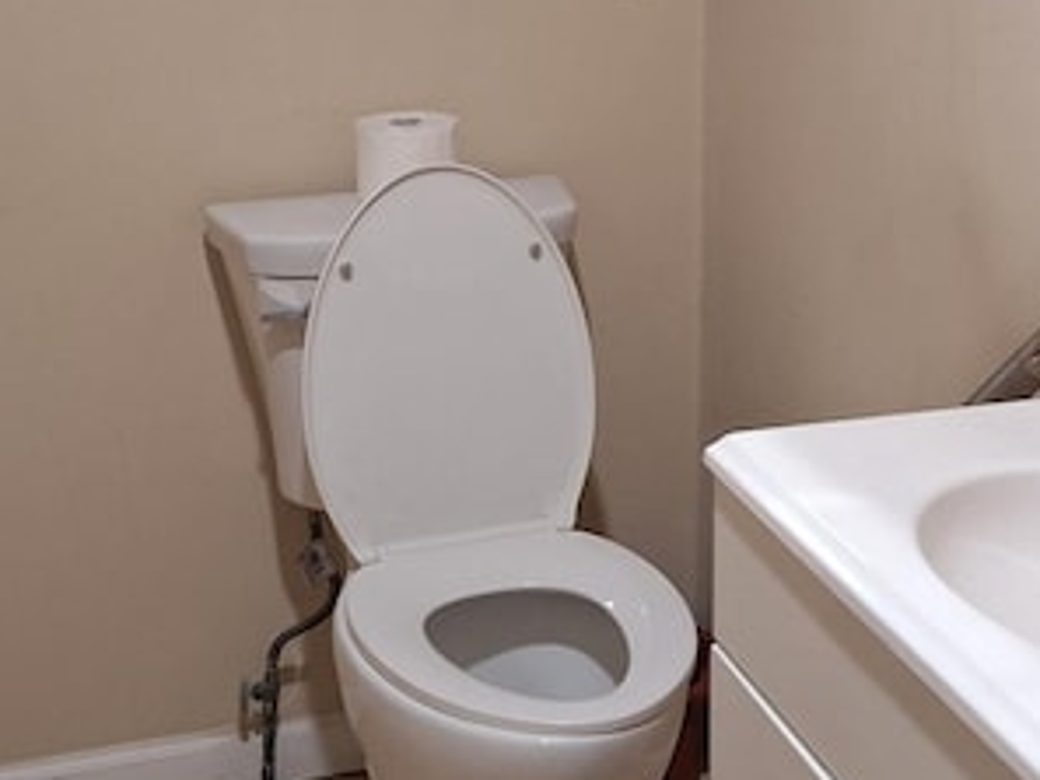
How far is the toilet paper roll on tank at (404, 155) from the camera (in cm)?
253.9
